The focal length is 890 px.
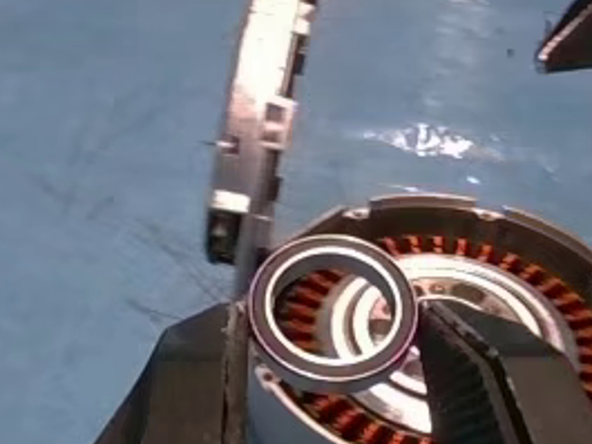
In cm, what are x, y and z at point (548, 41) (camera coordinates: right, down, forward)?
(6.4, -4.6, 22.7)

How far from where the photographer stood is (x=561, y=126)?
13.50 inches

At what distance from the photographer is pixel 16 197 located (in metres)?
0.284

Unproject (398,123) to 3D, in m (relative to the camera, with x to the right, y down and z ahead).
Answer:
(0.039, -0.037, 0.337)

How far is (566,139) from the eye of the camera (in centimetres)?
33.5

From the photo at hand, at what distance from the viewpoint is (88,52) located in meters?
0.367

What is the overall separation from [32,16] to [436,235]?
0.771 ft

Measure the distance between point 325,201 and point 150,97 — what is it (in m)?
0.090

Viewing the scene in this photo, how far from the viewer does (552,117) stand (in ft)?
1.144

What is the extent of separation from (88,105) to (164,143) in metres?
0.040

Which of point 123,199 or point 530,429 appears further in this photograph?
point 123,199

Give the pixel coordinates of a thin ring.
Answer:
(331, 244)

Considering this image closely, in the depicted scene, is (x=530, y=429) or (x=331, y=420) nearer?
(x=530, y=429)

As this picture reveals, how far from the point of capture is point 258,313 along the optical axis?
0.107 metres

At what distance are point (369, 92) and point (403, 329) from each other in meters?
0.261

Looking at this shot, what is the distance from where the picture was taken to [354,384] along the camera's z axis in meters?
0.102

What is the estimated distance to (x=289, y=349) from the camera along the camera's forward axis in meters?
0.104
